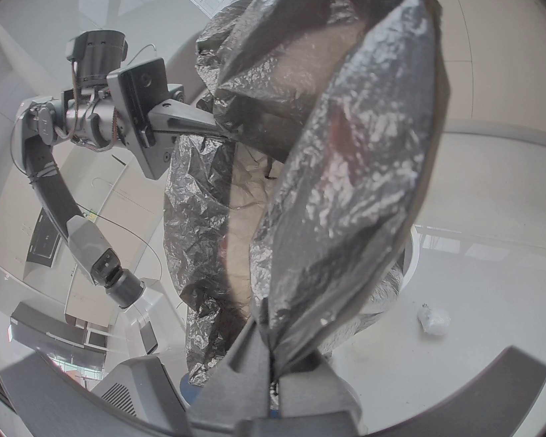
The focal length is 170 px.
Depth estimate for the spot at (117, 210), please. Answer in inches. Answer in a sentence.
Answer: The depth of the spot at (117, 210) is 67.4 in.
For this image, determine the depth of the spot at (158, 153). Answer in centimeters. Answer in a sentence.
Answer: The spot at (158, 153) sits 13.0 cm from the camera.
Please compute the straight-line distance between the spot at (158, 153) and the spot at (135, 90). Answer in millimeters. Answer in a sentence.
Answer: The direct distance between the spot at (158, 153) and the spot at (135, 90) works out to 58 mm.
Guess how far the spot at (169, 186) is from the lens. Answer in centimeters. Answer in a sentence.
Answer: The distance from the camera to the spot at (169, 186) is 11.7 cm.
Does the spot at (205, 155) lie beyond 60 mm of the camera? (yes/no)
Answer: yes
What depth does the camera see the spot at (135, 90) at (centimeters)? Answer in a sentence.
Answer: The distance from the camera to the spot at (135, 90) is 8.3 cm.
